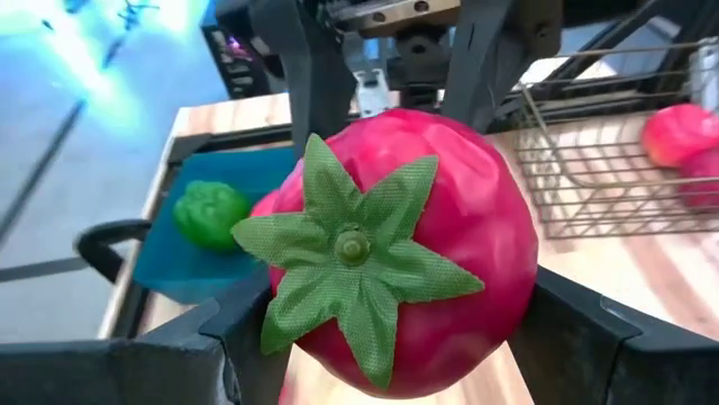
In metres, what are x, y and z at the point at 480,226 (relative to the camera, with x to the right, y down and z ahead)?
(0.023, 0.004, 0.071)

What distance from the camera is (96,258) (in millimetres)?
452

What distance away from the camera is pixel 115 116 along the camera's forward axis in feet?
7.29

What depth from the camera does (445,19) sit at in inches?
6.35

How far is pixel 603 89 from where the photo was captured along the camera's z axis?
55.6cm

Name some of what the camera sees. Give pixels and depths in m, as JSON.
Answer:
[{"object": "red tomato", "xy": [410, 242], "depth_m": 0.071}]

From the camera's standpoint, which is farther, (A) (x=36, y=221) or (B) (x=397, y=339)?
(A) (x=36, y=221)

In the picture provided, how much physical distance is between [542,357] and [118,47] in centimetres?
362.1

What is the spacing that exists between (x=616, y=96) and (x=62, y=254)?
1971mm

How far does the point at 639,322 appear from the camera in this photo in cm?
6.4

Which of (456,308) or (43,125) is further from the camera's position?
(43,125)

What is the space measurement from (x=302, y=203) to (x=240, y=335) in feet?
0.10

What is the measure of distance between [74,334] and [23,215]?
2.764 feet

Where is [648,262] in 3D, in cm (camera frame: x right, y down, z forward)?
(30.7, 6.1, 38.7)

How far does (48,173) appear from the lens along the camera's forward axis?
6.259 feet

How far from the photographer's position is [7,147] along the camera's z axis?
6.858ft

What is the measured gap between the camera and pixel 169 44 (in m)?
2.80

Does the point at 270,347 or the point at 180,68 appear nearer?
the point at 270,347
